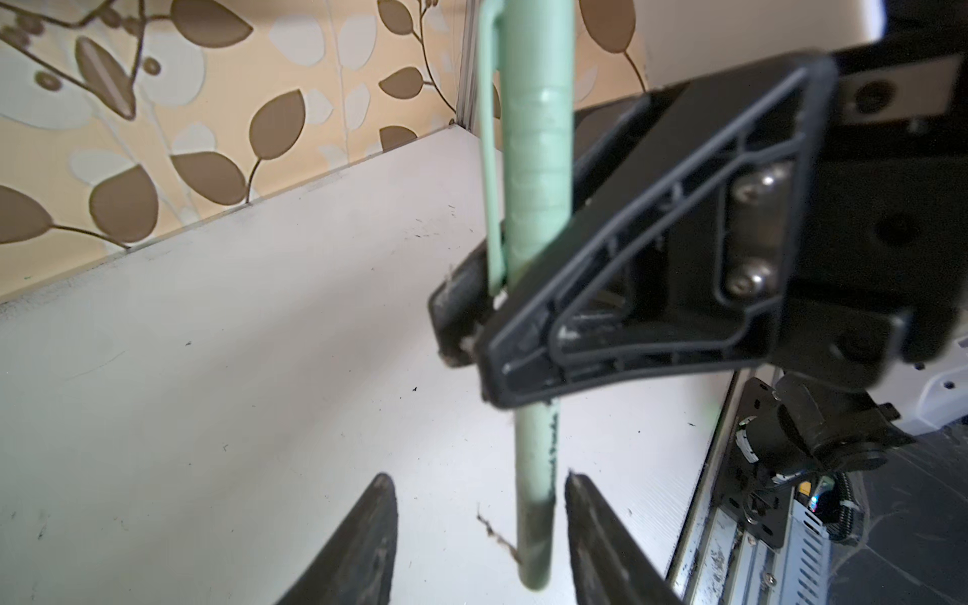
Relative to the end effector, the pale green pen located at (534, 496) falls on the right.
